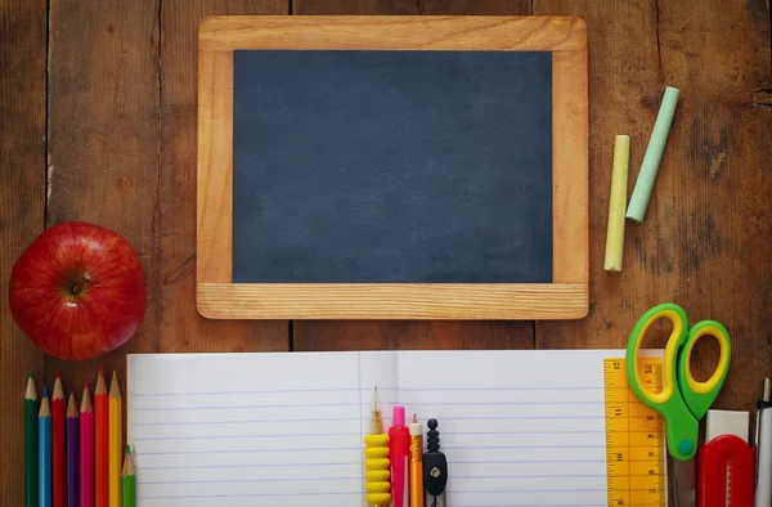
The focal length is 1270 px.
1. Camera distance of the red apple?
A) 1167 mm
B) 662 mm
B
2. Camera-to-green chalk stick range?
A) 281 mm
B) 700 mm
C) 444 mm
B
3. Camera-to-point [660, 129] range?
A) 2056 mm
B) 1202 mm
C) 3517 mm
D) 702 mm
D
